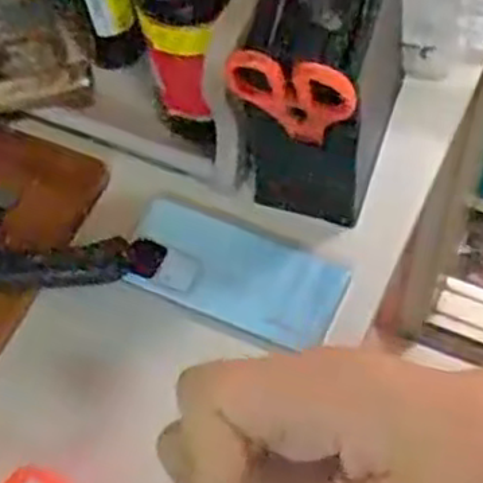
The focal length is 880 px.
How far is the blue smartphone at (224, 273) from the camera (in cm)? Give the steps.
Opposite edges: (135, 234), (335, 315)
Real span parallel to the image plane: about 15.9 cm
Apparent span = sqrt((335 - 135)^2 + (315 - 234)^2) = 216 px
Depth = focal length * real span / apparent span = 880 * 15.9 / 216 = 64.8 cm
